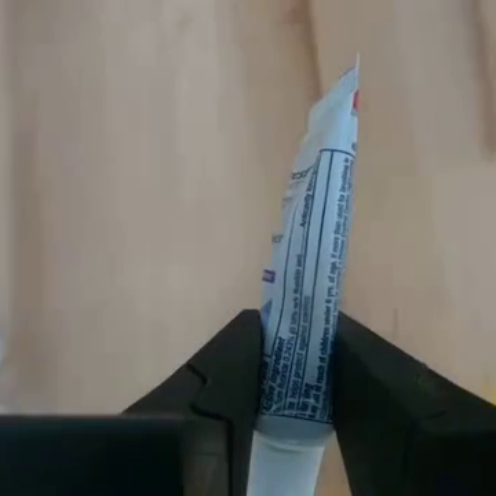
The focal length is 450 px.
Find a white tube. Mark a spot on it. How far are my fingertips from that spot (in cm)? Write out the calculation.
Where the fingertips would meet: at (300, 326), depth ≈ 10.9 cm
White tube: at (302, 276), depth ≈ 9.6 cm
Ahead = object depth - fingertip depth = 9.6 - 10.9 = -1.3 cm
Right of the fingertips ≈ -0.1 cm
Down from the fingertips ≈ -1.3 cm
Straight-line distance = √(ahead² + right² + down²) = √((-1.3)² + (-0.1)² + (-1.3)²) = 1.8 cm
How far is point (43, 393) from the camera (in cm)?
18.1
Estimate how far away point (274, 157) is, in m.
0.195
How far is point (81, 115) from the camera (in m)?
0.196
